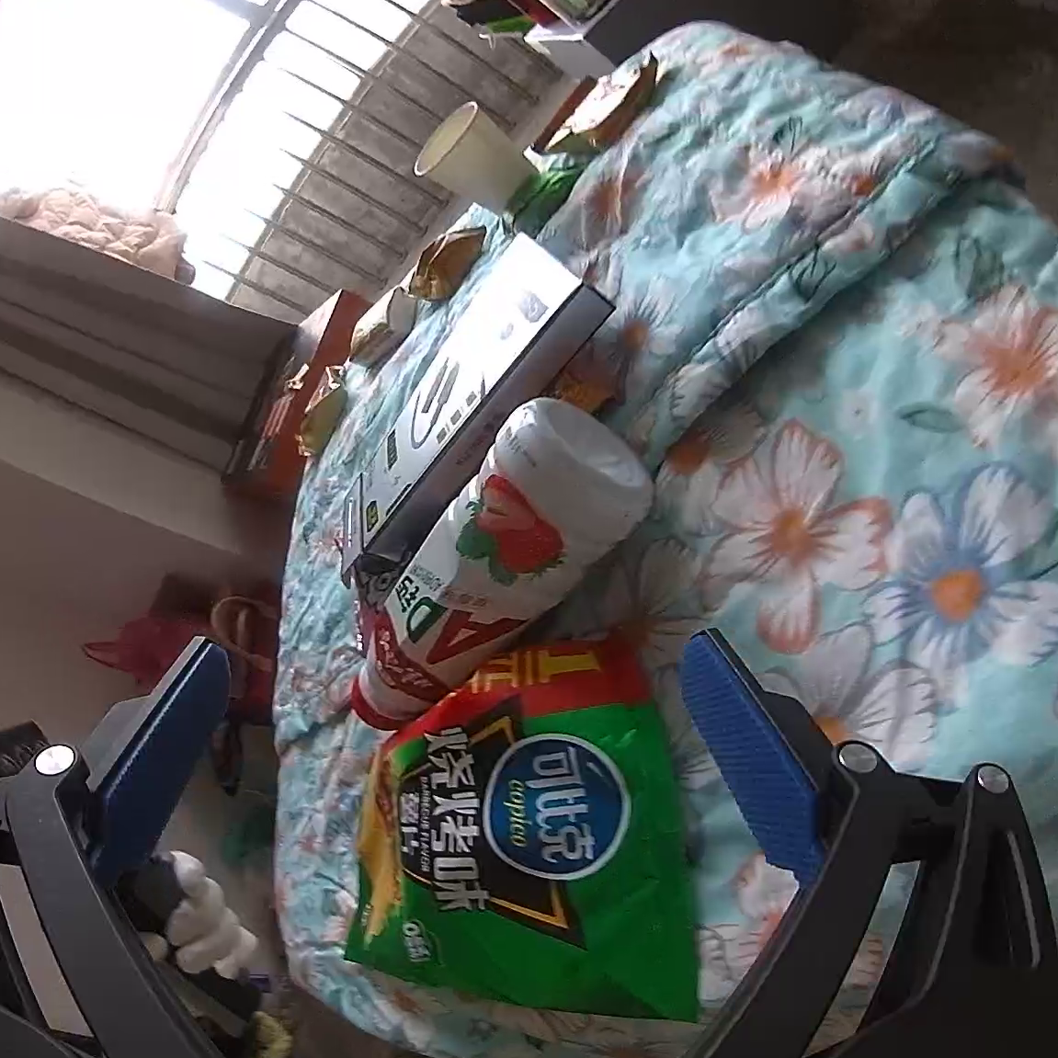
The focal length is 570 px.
**Question:** How wide does the hand have to open to take the strawberry milk bottle at (x=560, y=486)?
**Answer:** Looks like 0.054 meters.

**Question:** Which is nearer in depth, the strawberry milk bottle at (x=560, y=486) or the cardboard box at (x=529, y=316)?
**Answer:** Pretty sure it's the strawberry milk bottle.

**Question:** Can you tell how far the floral quilt at (x=913, y=440) is from the camera?
**Answer:** It's roughly 0.133 meters from the lens.

**Question:** How far from the camera would you say the green chip bag at (x=519, y=822) is?
**Answer:** It's about 0.178 meters away.

